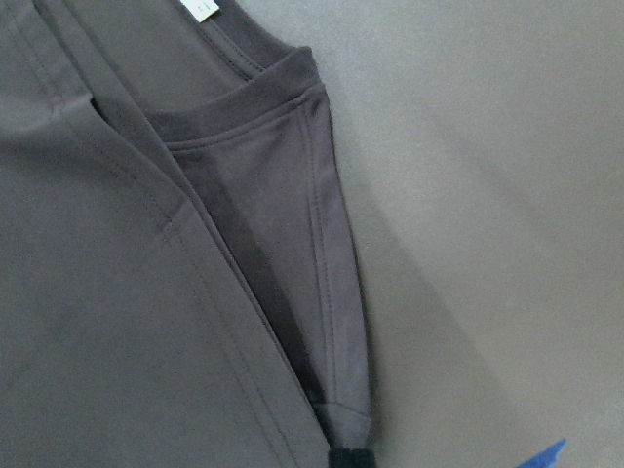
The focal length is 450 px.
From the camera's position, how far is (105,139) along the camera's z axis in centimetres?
22.6

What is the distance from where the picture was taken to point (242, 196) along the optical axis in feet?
0.715

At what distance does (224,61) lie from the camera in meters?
0.218

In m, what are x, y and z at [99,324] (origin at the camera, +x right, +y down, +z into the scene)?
(-0.110, 0.048, 0.233)

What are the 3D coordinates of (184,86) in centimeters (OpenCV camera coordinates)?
(-6.4, -7.2, 22.3)

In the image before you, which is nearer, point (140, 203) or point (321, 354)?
point (321, 354)

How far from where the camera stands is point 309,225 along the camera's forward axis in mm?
206

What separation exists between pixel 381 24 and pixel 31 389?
10.02 inches

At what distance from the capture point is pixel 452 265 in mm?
192

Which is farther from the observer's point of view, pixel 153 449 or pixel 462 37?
pixel 153 449

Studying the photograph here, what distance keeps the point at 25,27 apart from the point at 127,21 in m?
0.062

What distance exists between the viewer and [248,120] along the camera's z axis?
0.214 meters

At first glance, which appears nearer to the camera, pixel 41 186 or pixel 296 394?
pixel 296 394

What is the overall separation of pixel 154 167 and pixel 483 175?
0.155 meters

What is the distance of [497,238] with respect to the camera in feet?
0.620

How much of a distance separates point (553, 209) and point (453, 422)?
98 millimetres

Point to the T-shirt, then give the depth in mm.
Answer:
(146,292), 226 mm

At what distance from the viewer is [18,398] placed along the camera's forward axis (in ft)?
0.779
